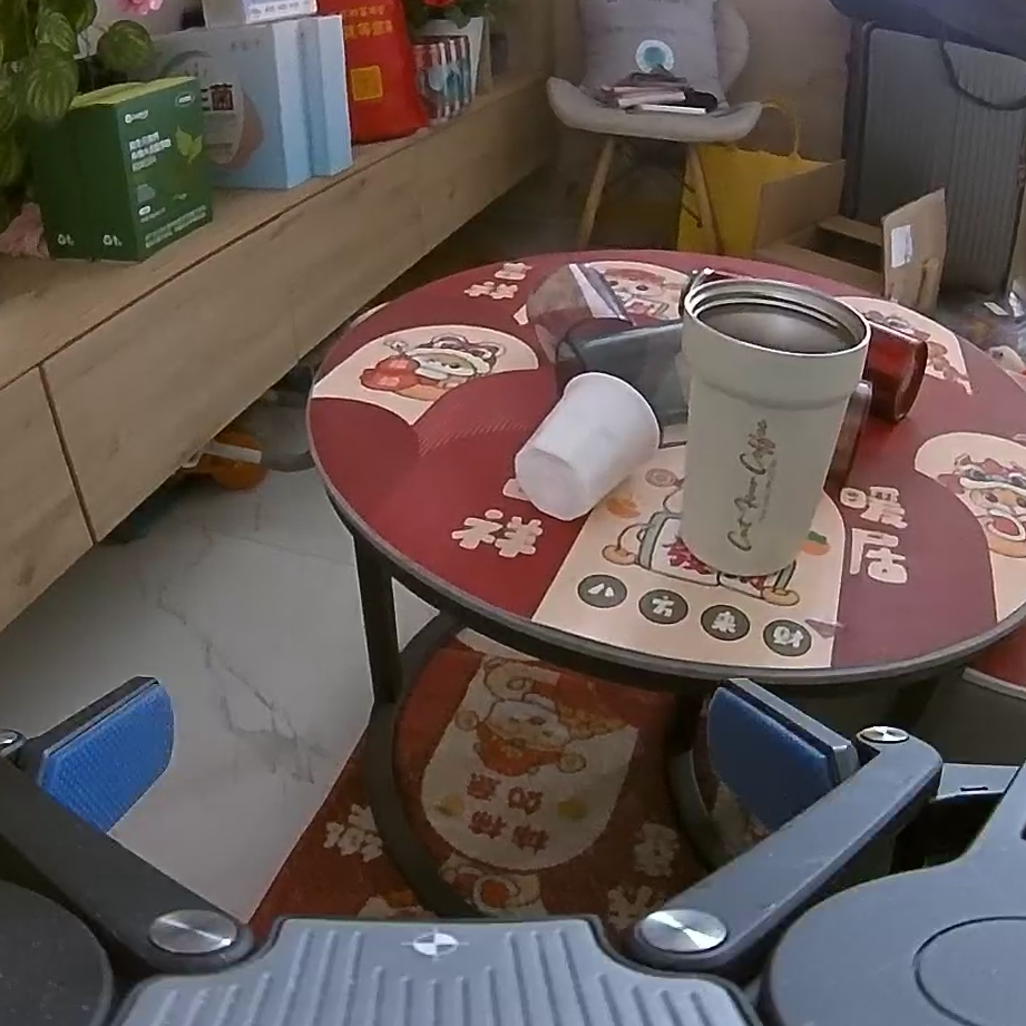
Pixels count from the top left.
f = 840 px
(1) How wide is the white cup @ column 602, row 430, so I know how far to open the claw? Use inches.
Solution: 2.2 in
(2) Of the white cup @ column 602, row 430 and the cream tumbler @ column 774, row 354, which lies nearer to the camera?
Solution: The cream tumbler
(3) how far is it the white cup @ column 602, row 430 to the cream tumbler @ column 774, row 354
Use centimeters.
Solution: 13.2 cm
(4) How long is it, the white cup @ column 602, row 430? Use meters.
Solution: 0.088 m
